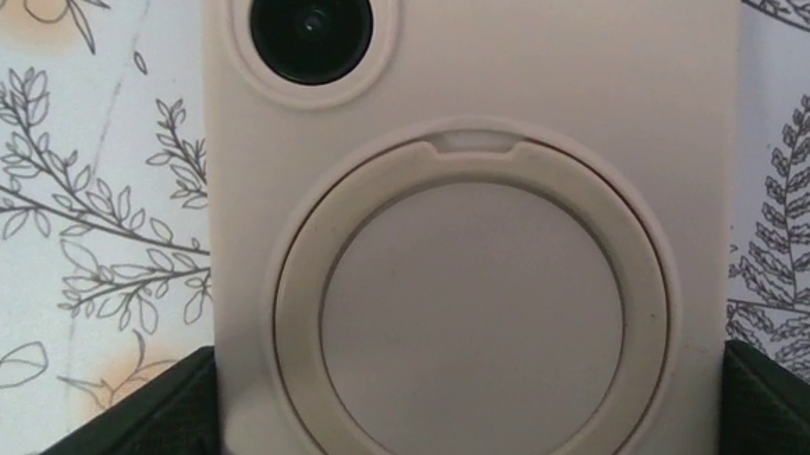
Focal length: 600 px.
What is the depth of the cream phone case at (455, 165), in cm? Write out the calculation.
Actual size ≈ 7.5 cm
Opposite edges: (209, 165), (731, 165)
Size in the image = 731 - 209 = 522 px
Distance = focal length · actual size / size in the image = 600 · 7.5 / 522 = 8.6 cm
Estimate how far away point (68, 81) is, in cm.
9.3
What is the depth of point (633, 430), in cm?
8.8
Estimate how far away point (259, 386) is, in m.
0.085
